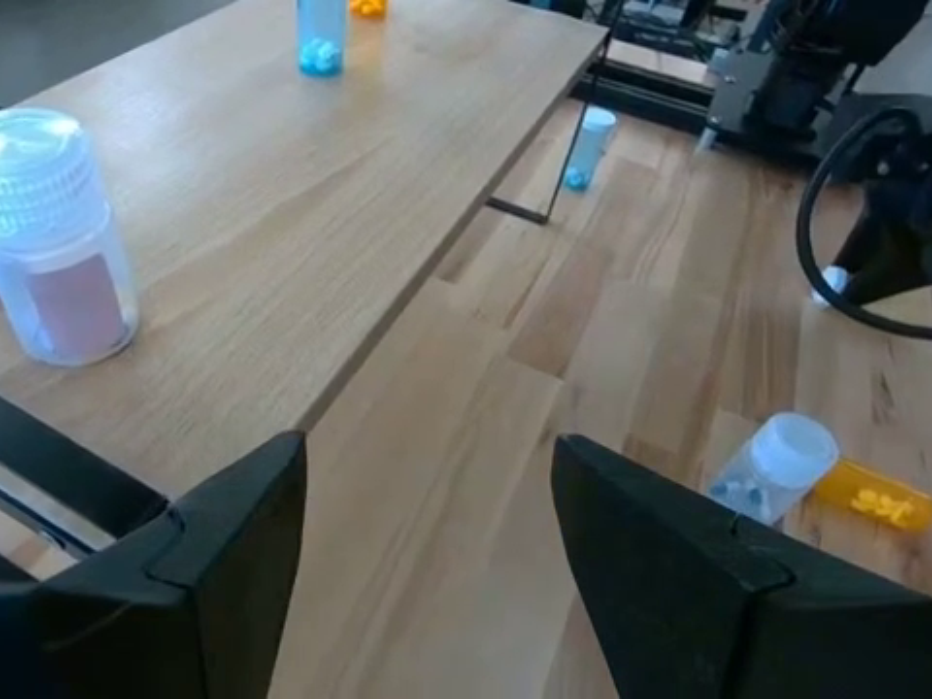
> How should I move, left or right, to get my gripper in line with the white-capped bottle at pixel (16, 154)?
Left.
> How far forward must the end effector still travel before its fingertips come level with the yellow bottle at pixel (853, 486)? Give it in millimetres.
191 mm.
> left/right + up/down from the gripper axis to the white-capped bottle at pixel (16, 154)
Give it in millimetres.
96 mm to the left, 50 mm up.
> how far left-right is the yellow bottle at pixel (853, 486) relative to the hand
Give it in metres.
0.238 m to the right.
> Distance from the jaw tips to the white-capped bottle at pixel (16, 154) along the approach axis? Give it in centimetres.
5.6 cm.
